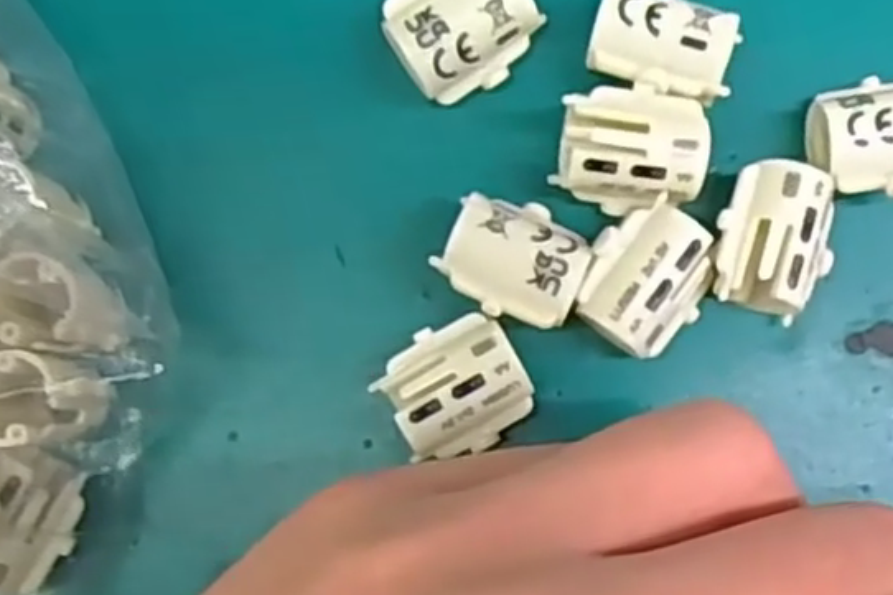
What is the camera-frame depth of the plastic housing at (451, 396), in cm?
17.0
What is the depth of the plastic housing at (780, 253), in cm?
17.0
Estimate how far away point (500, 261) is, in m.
0.16
